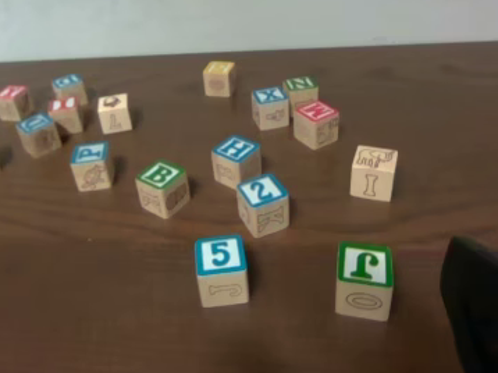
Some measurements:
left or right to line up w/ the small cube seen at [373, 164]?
To grasp the small cube seen at [373, 164], the jaws have to slide right.
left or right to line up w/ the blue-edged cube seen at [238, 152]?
To grasp the blue-edged cube seen at [238, 152], the jaws have to slide right.
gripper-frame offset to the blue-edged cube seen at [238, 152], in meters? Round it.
The hand-frame displacement from the fingertips to the blue-edged cube seen at [238, 152] is 0.03 m to the right, 0.10 m down and 0.25 m forward.
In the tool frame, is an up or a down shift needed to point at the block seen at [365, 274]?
In the gripper frame, pointing straight at the block seen at [365, 274] requires the gripper to move down.
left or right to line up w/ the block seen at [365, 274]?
To grasp the block seen at [365, 274], the jaws have to slide right.
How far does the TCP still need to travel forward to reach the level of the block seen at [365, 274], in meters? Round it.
Depth-wise, along the approach, the block seen at [365, 274] lies in front of the fingers by 0.12 m.
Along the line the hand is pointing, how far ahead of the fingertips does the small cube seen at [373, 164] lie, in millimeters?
To be level with the small cube seen at [373, 164], the gripper must still advance 218 mm.
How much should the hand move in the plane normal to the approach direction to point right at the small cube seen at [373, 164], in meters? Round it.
Aligning the claw with the small cube seen at [373, 164] in the gripper's frame takes 0.12 m to the right and 0.10 m down.
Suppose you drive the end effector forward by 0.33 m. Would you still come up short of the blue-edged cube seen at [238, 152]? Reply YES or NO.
NO.
